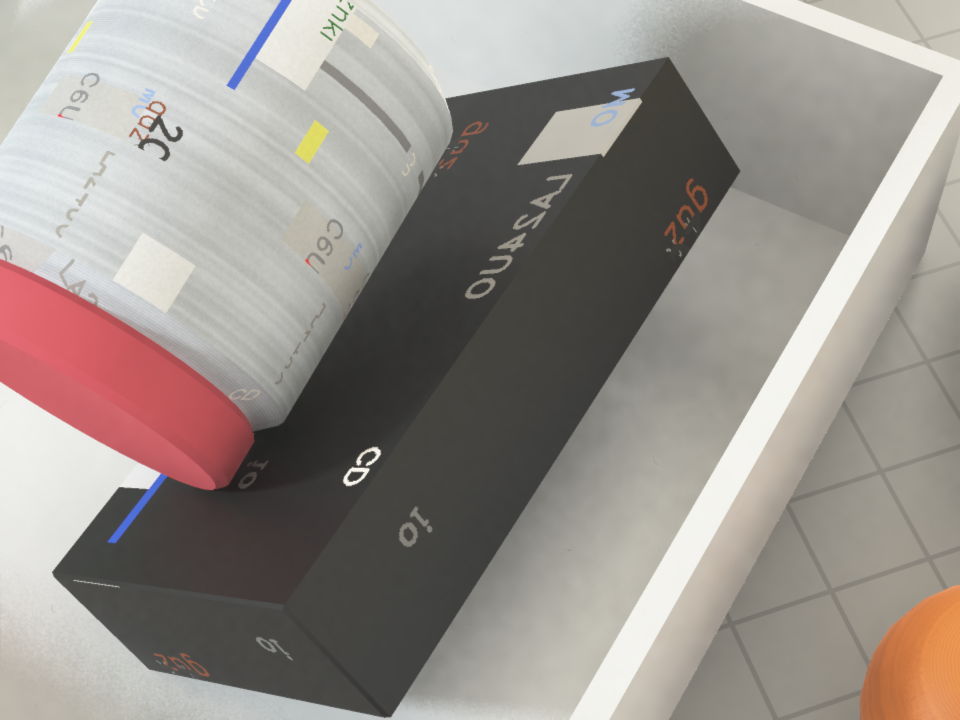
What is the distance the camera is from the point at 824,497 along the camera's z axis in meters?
0.46

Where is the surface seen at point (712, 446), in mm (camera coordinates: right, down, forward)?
(61, 23, 467)

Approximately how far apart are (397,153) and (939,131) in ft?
0.45

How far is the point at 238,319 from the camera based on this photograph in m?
0.36

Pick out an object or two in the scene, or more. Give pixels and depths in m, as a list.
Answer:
- box (421,402): 0.377 m

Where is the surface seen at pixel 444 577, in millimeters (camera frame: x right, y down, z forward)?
(-8, 46, 379)

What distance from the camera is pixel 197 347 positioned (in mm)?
357

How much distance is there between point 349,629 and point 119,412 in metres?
0.06

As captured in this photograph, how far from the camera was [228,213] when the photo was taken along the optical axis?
35.8 cm

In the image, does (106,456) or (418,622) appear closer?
(418,622)

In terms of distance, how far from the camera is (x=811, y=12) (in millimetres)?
454

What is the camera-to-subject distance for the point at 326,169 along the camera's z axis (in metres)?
0.37

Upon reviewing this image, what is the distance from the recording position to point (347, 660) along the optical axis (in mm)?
361

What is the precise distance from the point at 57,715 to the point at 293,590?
107 millimetres

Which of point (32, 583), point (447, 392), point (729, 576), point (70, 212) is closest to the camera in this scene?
point (70, 212)

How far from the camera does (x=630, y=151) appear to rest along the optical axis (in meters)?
0.42

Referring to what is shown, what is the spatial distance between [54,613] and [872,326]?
0.22 metres
